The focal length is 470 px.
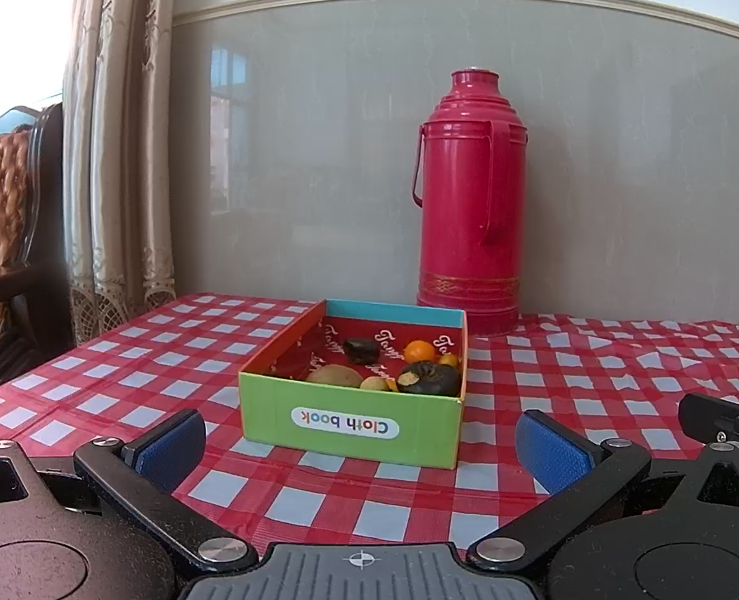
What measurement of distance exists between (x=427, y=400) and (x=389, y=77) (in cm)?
58.0

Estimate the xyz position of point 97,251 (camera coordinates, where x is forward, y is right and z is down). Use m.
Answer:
(0.693, -0.451, -0.081)

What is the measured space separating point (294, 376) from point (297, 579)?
401 millimetres

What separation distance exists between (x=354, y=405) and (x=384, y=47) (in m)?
0.612

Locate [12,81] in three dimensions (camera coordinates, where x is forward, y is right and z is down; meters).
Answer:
(0.939, -1.001, -0.614)

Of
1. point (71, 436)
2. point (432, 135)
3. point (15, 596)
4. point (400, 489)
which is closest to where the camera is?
point (15, 596)

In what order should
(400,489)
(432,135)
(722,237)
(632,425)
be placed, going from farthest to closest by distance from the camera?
1. (722,237)
2. (432,135)
3. (632,425)
4. (400,489)

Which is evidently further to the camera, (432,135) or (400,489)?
(432,135)

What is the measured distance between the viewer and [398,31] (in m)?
0.680

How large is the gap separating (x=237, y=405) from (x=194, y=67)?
0.670 m

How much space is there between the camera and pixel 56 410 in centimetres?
34.8

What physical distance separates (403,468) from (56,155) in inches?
33.10

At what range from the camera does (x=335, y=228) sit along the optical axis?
2.531 ft

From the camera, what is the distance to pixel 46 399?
1.198 ft

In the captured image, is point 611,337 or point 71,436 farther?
point 611,337

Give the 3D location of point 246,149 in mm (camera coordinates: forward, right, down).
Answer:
(773, -212, -261)

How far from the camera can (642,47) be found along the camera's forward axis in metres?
0.601

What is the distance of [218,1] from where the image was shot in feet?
2.391

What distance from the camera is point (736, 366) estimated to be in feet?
1.549

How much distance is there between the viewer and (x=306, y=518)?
262 millimetres

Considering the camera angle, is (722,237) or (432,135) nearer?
(432,135)

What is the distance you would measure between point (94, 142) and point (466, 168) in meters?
0.590

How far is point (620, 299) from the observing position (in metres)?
0.699
